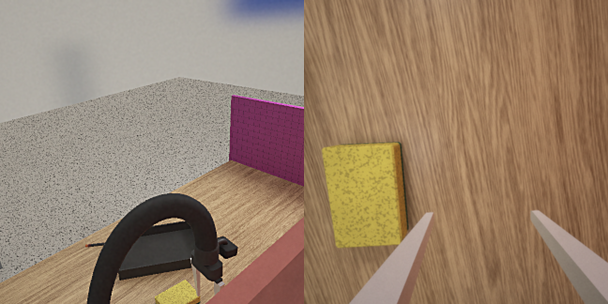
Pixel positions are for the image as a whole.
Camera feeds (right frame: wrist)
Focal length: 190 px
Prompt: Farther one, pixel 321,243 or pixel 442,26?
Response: Pixel 321,243.

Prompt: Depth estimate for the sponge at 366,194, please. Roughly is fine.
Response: Approx. 8 inches.

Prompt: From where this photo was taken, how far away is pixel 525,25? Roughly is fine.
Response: Approx. 8 inches.

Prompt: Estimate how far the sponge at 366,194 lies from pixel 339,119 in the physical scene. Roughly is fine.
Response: Approx. 4 inches.

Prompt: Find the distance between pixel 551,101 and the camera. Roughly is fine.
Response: Approx. 9 inches.

